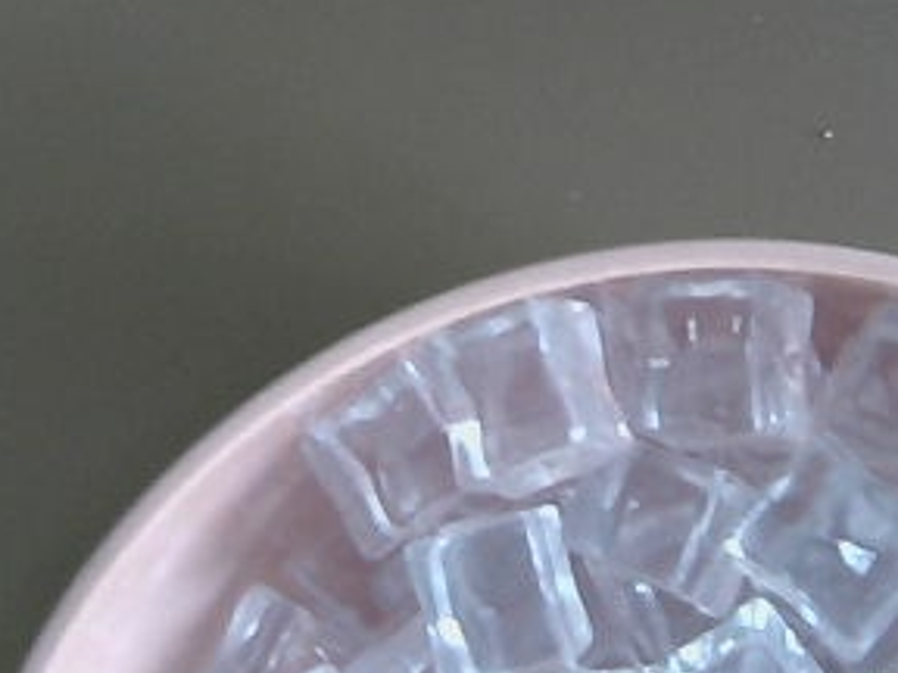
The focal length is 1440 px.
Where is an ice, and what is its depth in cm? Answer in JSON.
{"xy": [491, 577], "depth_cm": 21.4}
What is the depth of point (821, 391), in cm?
21.1
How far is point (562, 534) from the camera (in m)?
0.22
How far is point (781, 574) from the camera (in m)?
0.21
